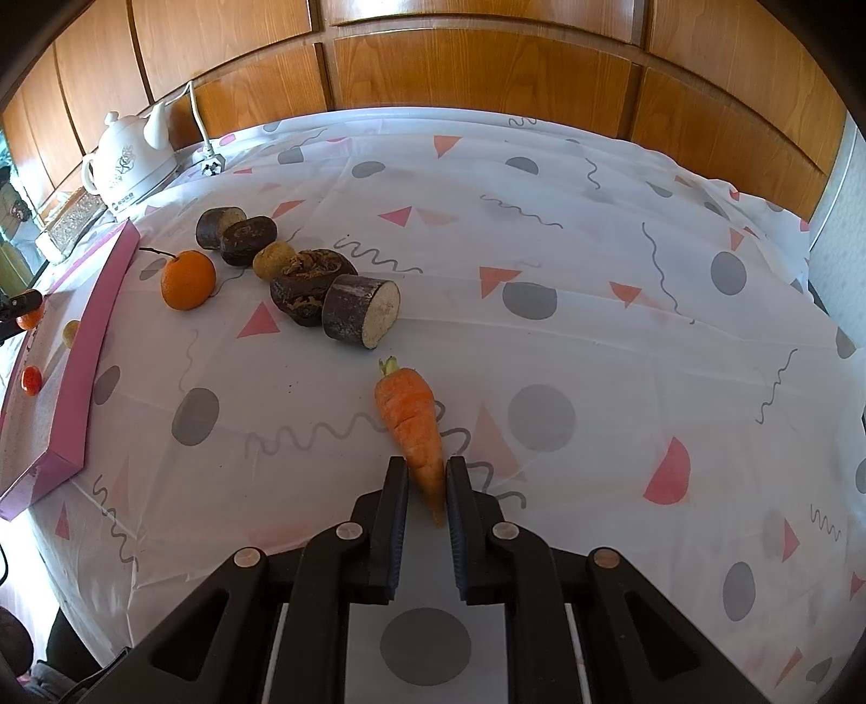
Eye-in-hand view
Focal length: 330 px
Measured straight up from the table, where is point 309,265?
23mm.
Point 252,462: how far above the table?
0mm.
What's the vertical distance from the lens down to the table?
123mm.
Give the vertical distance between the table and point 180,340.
0mm.
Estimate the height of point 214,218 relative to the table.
31mm.
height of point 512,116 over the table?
34mm.
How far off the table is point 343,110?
36mm.
